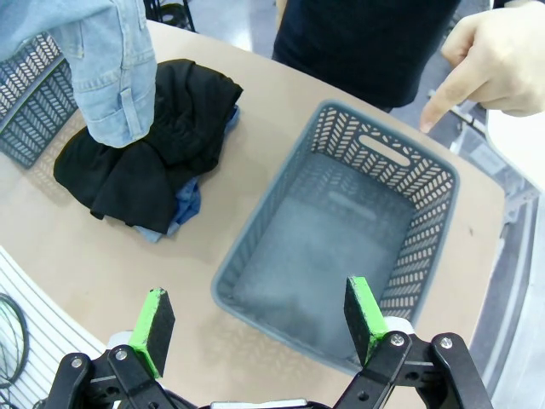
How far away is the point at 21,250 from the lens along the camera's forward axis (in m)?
0.42

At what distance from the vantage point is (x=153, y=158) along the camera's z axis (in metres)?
0.41

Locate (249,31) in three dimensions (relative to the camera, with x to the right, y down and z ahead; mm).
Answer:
(-154, -1183, 1796)

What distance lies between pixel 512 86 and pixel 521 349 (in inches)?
65.06

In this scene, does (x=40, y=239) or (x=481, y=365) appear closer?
(x=40, y=239)

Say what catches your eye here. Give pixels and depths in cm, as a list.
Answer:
- blue garment (183, 209): 43.9 cm

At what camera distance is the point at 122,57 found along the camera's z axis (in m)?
0.23

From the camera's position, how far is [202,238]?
1.486ft

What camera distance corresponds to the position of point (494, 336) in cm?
127.0

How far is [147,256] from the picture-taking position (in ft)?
1.44

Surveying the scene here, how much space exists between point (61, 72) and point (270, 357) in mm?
589

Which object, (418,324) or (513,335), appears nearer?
(418,324)

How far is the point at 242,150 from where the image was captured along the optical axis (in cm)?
50.4

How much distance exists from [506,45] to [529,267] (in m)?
1.86

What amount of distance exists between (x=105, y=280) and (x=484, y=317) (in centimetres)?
169.8

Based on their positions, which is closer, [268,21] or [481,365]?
[481,365]

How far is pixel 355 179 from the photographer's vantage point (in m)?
0.50

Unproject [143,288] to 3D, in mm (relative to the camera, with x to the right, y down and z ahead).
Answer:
(-190, 112, 422)
